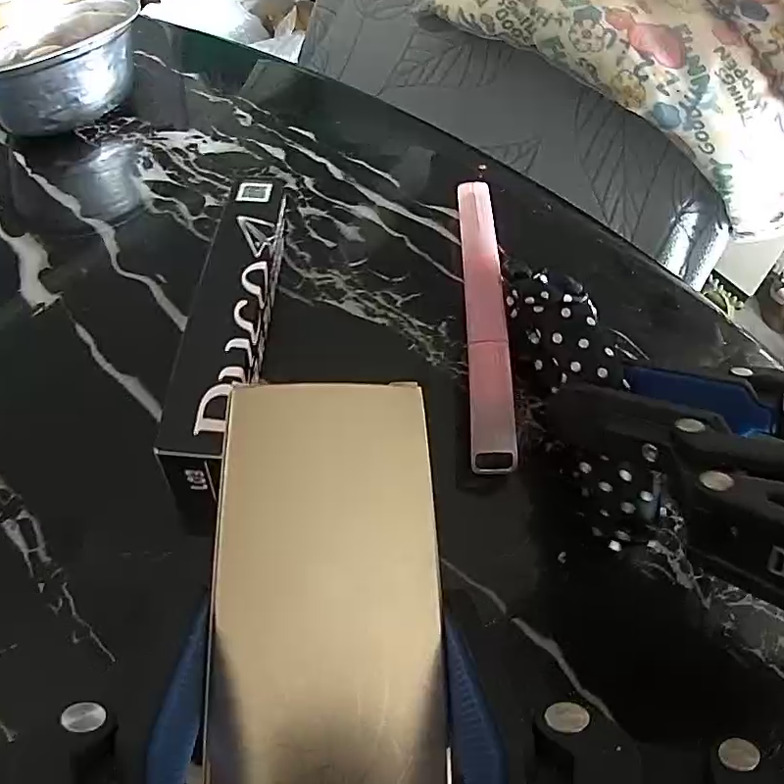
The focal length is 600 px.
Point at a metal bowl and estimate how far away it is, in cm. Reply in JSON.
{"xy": [56, 67], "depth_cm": 22.0}
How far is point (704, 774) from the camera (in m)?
0.063
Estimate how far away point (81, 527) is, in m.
0.156
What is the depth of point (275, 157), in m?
0.254
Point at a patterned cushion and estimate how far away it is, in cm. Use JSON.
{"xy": [712, 39], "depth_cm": 22.9}
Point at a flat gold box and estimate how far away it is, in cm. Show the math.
Position in the image: (329, 616)
Edges: (212, 623), (442, 621)
Span in pixels = sqrt((442 - 212)^2 + (623 - 621)^2) = 230 px
Physical span ≈ 4.3 cm
Distance = focal length * physical span / span in pixels = 600 * 4.3 / 230 = 11.2 cm
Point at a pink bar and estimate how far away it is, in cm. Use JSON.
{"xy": [486, 331], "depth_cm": 18.4}
